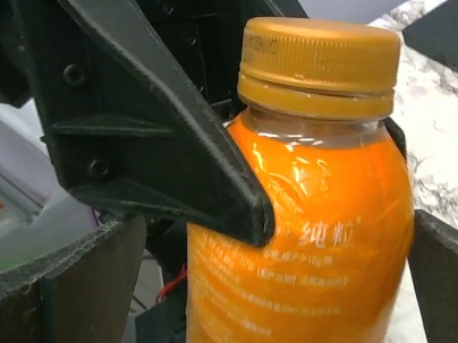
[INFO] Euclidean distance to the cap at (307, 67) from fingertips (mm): 67
